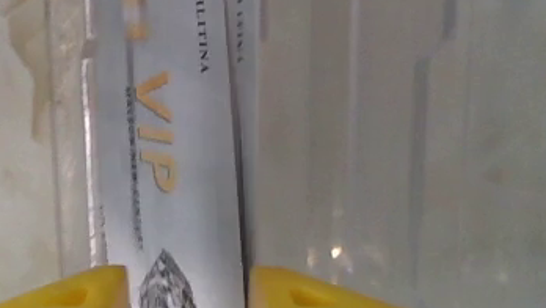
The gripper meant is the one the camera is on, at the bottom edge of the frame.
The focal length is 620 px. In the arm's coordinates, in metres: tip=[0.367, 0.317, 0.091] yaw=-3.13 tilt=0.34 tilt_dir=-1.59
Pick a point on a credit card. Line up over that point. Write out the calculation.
Credit card: pixel (163, 137)
Spot straight below the gripper: (188, 219)
Offset right in the image ≈ -0.005 m
Offset up in the image ≈ 0.015 m
Image right, in the arm's axes = (cos(yaw), sin(yaw)) = (cos(-3.13), sin(-3.13)) = (-1.000, -0.012)
Image up, in the arm's axes = (-sin(yaw), cos(yaw)) = (0.012, -1.000)
Move = offset right × image right + offset up × image up = -0.005 × (-1.000, -0.012) + 0.015 × (0.012, -1.000) = (0.005, -0.015) m
Goal = tip + move = (0.367, 0.317) + (0.005, -0.015) = (0.372, 0.302) m
Length of the move = √(0.005² + (-0.015)²) = 0.016 m
Lined up before moving (within 0.02 m)? 0.016 < 0.02, so yes
